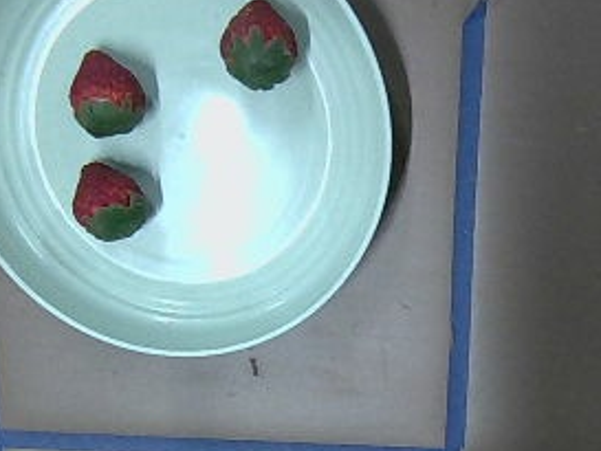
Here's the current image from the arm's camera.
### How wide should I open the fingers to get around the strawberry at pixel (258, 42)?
Approximately 3.3 cm.

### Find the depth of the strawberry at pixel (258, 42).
The strawberry at pixel (258, 42) sits about 43.9 cm away.

